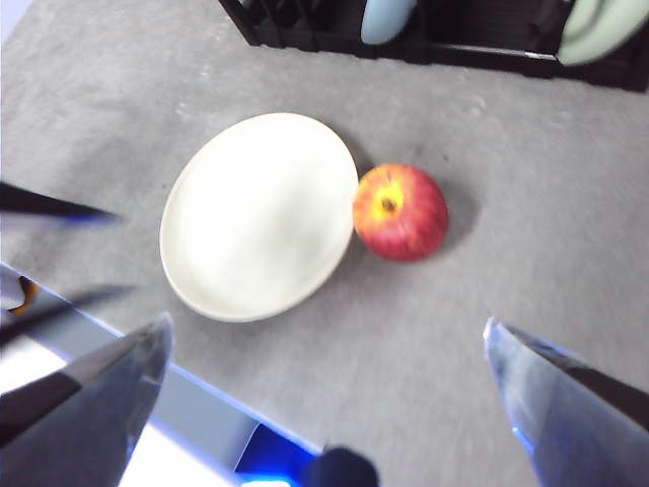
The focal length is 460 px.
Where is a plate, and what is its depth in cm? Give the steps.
Pixel: (259, 213)
Opposite edges: (246, 322), (268, 114)
Apparent size = √((268 − 246)² + (322 − 114)²) = 209 px
True size ≈ 20.3 cm
Depth = focal length × true size / apparent size = 460 × 20.3 / 209 = 44.7 cm
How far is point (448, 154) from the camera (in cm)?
39.3
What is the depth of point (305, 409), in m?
0.358
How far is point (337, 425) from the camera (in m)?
0.346
